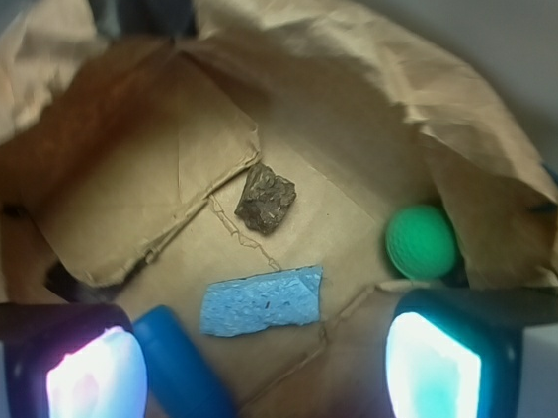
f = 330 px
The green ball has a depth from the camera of 16 centimeters.
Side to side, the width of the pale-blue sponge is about 3 centimeters.
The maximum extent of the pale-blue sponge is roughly 6 centimeters.
